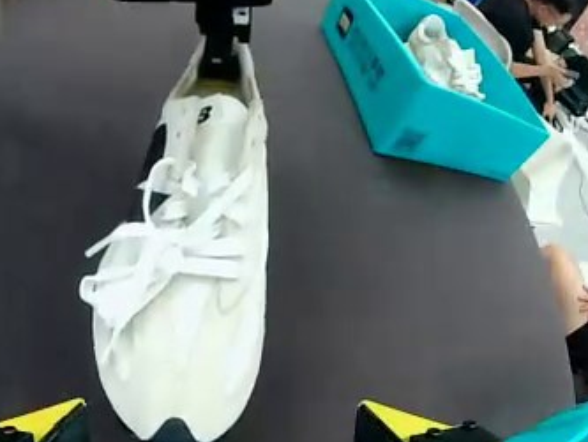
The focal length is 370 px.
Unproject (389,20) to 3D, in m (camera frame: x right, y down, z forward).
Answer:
(0.220, -0.431, 0.702)

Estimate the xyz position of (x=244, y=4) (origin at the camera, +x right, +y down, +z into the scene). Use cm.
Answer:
(-2.5, -14.0, 20.9)

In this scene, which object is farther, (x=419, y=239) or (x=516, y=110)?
(x=516, y=110)

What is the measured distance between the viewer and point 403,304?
0.405 meters

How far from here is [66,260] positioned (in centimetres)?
30.8

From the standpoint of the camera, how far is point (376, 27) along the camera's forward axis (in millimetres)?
500

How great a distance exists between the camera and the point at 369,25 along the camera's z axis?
520 millimetres

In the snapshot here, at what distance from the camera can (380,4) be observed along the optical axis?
666 millimetres

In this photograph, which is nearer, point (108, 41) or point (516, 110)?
point (108, 41)

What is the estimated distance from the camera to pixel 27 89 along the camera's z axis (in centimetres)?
40.7

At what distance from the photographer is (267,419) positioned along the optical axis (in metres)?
0.294

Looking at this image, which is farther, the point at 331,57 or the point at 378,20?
the point at 331,57

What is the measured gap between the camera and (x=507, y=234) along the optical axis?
54.8 cm

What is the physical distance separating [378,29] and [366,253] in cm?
33.5

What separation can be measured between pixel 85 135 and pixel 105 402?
0.309 metres

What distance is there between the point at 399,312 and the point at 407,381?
7.7 centimetres

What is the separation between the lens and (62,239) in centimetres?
31.7

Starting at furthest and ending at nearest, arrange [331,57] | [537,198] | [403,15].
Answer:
[537,198]
[403,15]
[331,57]

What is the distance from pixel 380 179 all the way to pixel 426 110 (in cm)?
11.5

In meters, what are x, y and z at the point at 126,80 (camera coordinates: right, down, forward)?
(-0.225, -0.206, 0.461)

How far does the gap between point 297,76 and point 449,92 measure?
246 millimetres

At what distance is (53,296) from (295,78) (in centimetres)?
46.5

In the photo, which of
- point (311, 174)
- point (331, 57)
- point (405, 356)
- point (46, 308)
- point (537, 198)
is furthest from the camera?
point (537, 198)
